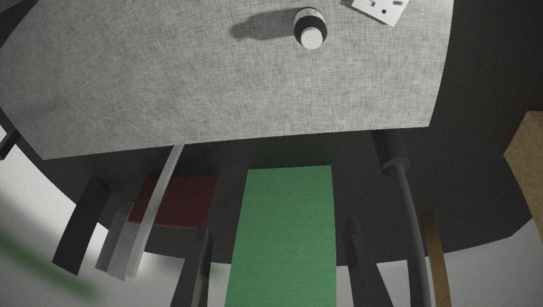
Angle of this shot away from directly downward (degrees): 48
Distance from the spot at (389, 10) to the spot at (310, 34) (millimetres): 168
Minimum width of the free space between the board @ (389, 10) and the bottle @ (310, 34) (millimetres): 54
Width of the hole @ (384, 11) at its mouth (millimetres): 9
